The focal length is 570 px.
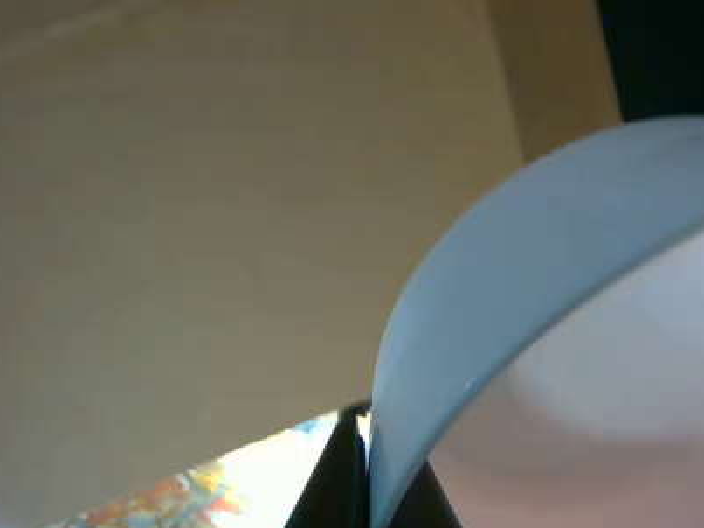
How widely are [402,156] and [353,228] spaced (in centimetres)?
7.5

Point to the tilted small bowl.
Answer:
[659, 315]

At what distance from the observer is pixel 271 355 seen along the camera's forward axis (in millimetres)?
529

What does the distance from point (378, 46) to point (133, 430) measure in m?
0.403

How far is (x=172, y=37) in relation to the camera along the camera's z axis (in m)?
0.427

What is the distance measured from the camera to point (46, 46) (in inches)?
16.61

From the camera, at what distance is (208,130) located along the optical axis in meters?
0.453

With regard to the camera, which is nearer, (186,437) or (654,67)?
(654,67)

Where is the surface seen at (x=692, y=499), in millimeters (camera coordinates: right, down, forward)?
(81, 56, 132)

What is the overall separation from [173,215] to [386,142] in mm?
186

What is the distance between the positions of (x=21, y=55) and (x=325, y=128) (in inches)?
8.99

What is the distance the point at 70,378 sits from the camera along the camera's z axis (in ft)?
1.682

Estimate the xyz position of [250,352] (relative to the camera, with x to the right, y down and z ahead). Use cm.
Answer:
(-9.1, 8.0, 52.5)

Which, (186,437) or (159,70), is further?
(186,437)

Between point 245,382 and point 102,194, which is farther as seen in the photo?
point 245,382

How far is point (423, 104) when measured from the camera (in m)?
0.462

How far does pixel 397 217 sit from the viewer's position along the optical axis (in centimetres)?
49.6

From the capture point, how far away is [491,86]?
1.514 ft
